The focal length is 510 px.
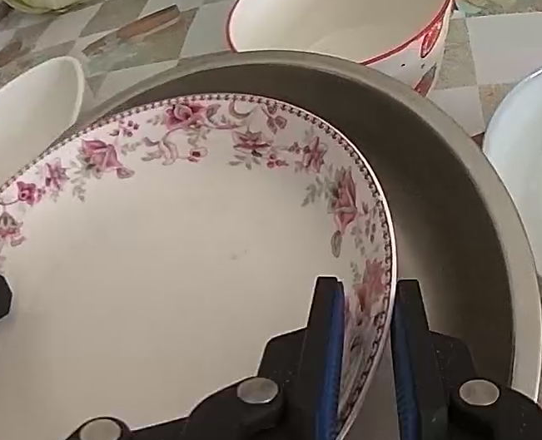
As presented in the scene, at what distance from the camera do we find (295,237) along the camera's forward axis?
17.4 cm

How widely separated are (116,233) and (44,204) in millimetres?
37

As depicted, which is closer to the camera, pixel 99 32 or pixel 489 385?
pixel 489 385

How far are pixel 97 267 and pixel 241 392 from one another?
0.135m

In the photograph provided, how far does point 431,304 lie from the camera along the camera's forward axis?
5.94 inches

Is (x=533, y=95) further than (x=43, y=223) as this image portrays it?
No

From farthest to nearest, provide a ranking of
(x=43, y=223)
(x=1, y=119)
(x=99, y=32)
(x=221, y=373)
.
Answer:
(x=99, y=32), (x=1, y=119), (x=43, y=223), (x=221, y=373)

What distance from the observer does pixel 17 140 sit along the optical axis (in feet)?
1.051

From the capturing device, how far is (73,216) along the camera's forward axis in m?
0.209

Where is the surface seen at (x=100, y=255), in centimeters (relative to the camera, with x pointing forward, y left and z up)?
(20.2, 7.0, -1.6)

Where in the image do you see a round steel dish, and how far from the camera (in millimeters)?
[451, 205], 157 millimeters

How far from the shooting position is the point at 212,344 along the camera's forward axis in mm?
171

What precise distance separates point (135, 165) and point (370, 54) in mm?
156

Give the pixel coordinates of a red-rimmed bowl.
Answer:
[343, 5]

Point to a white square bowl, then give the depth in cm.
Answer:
[18,130], 31.8 cm

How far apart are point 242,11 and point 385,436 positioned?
0.214 metres

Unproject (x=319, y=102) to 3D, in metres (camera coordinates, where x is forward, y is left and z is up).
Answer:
(0.199, -0.019, 0.046)

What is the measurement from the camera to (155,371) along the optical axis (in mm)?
173

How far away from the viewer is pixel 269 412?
0.078 m

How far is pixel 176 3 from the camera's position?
40.3cm
